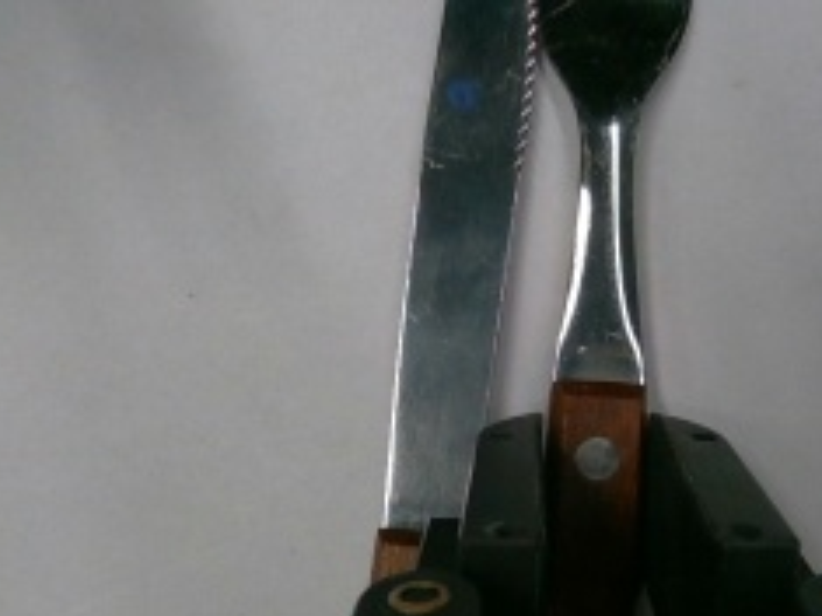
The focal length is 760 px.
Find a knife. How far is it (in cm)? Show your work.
Pixel: (477, 113)
Endpoints: (406, 284), (503, 298)
Size in the image = √((503 − 406)² + (298 − 284)²) = 98 px
True size ≈ 1.4 cm
Distance = focal length × true size / size in the image = 760 × 1.4 / 98 = 10.9 cm
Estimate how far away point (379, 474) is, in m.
0.110
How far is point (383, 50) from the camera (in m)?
0.113
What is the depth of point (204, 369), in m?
0.111
